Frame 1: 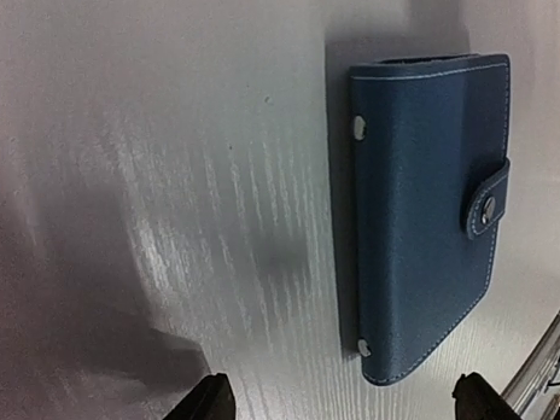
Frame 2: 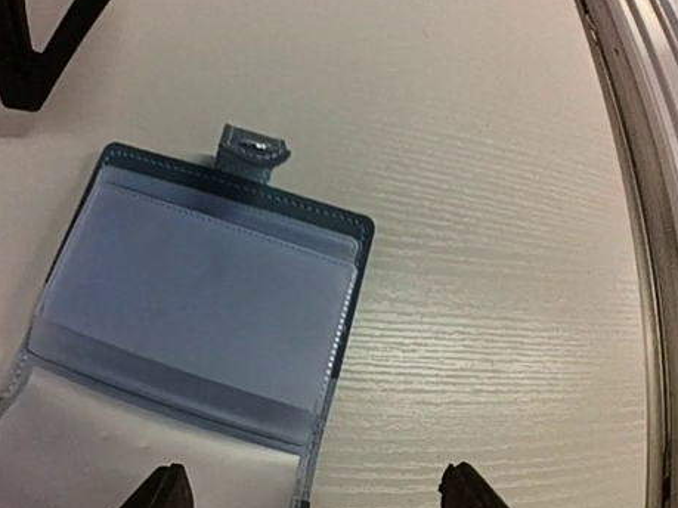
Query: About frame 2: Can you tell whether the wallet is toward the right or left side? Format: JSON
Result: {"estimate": "left"}
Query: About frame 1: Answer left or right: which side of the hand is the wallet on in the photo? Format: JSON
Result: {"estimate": "right"}
